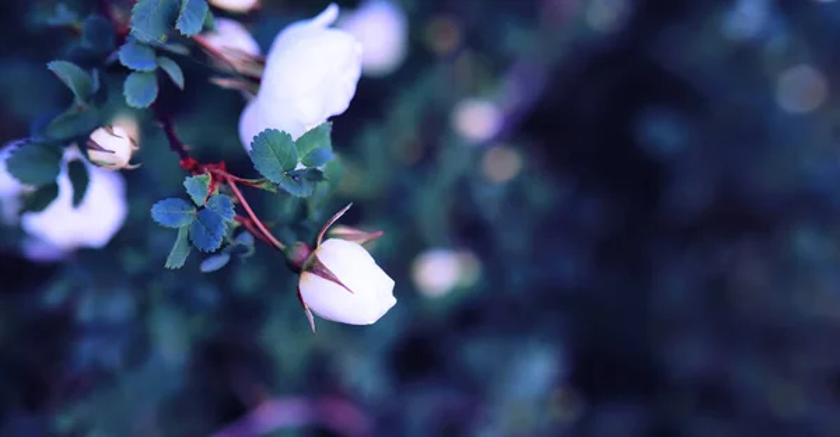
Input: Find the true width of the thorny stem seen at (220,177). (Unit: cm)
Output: 0.3
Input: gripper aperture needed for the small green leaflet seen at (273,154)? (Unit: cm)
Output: 1.0
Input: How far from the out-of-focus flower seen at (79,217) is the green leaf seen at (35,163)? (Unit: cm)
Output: 4.0
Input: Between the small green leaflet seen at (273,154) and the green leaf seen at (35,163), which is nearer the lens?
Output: small green leaflet
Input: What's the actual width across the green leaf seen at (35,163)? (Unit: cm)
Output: 1.0
